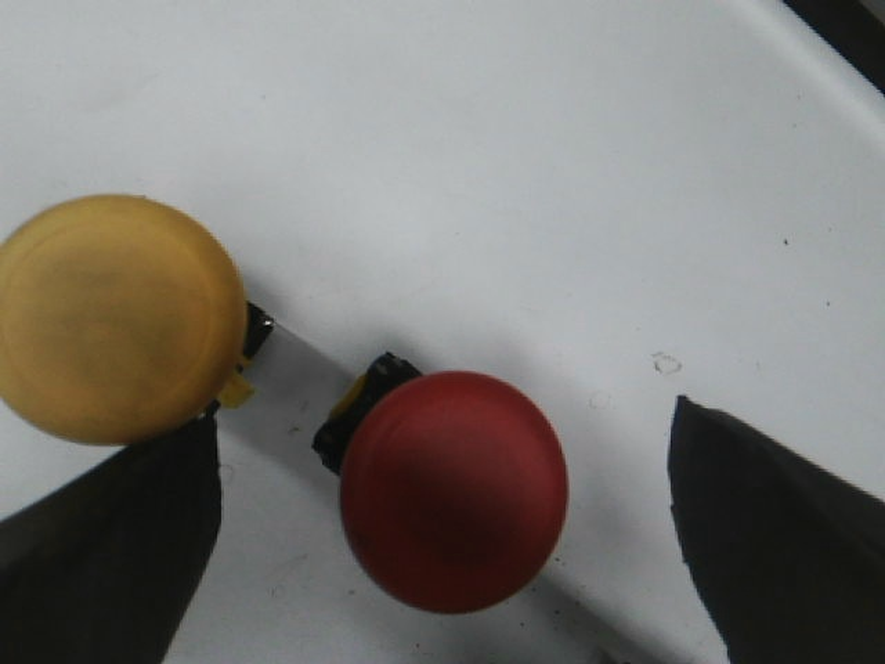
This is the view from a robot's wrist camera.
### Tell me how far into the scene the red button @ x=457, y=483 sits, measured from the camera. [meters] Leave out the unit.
0.111

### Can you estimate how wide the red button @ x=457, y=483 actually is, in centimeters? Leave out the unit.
3.8

